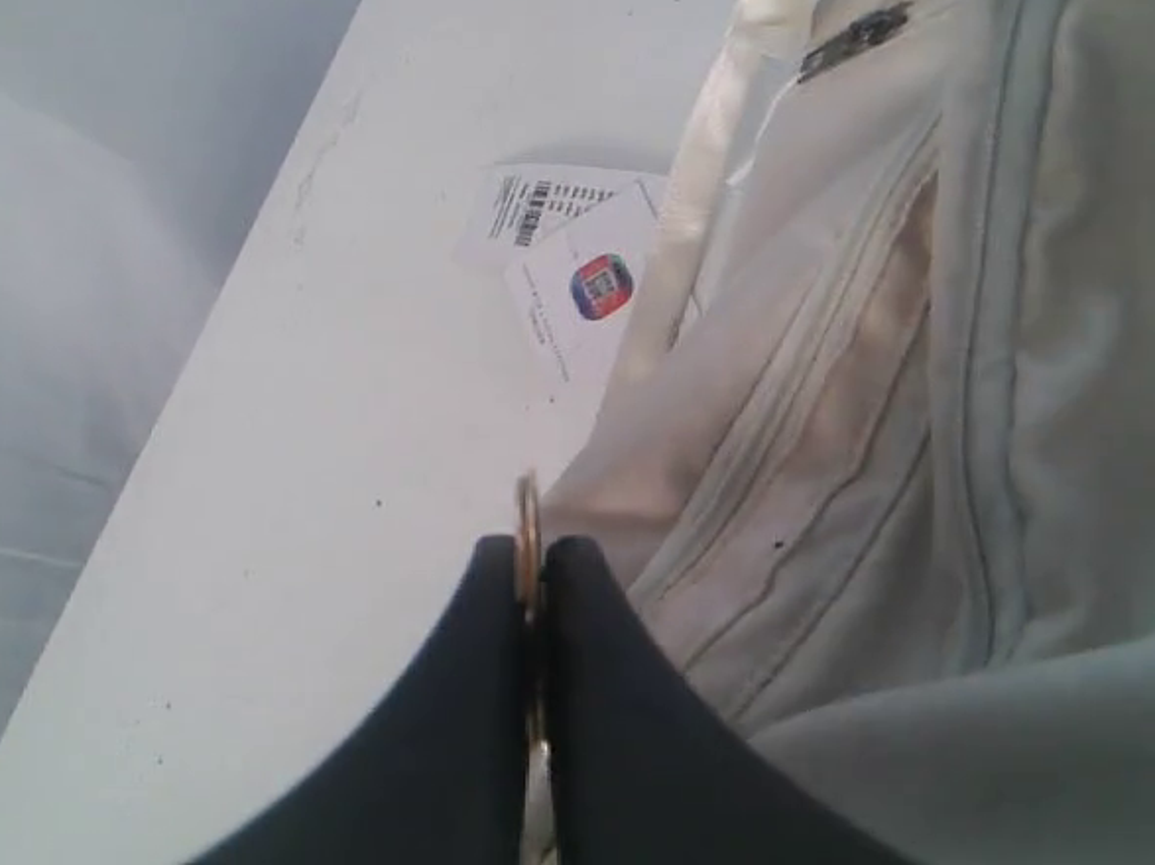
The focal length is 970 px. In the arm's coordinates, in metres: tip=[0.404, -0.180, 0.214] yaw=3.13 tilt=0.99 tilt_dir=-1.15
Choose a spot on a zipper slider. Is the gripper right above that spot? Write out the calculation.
Zipper slider: pixel (876, 28)
Spot straight below the gripper: (801, 717)
Gap right in the picture ≈ 0.043 m
Gap up in the picture ≈ 0.174 m
Picture right, in the arm's axes = (cos(yaw), sin(yaw)) = (cos(3.13), sin(3.13)) = (-1.000, 0.012)
Picture up, in the arm's axes = (-sin(yaw), cos(yaw)) = (-0.012, -1.000)
Move = gap right · picture right + gap up · picture up = 0.043 · (-1.000, 0.012) + 0.174 · (-0.012, -1.000) = (-0.045, -0.173) m
Target = tip + move = (0.404, -0.180) + (-0.045, -0.173) = (0.359, -0.353) m
Distance to move = √((-0.045)² + (-0.173)²) = 0.179 m
Lined up (within 0.02 m)? 0.179 ≥ 0.02, so no
